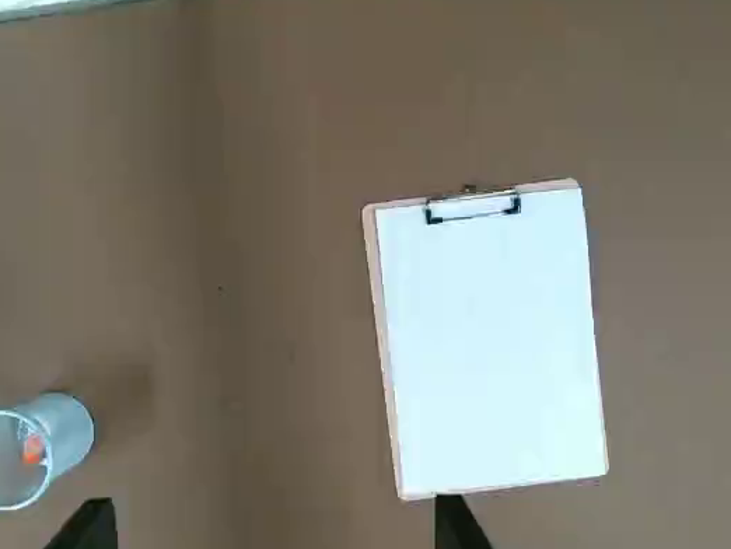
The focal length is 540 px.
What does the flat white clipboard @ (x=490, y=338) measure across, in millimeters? The flat white clipboard @ (x=490, y=338): about 223 mm.
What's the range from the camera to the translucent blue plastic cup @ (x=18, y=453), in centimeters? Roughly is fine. It's 54 cm away.
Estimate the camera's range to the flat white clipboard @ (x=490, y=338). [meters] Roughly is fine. The depth is 0.56 m.
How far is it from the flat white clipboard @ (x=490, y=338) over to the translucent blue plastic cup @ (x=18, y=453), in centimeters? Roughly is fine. About 49 cm apart.
